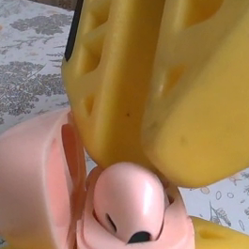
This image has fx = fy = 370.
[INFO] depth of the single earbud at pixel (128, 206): 2.3 inches.
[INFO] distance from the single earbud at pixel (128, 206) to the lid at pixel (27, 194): 0.6 inches.
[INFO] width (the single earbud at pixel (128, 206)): 0.5 inches.
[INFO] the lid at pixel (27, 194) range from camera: 2.1 inches.
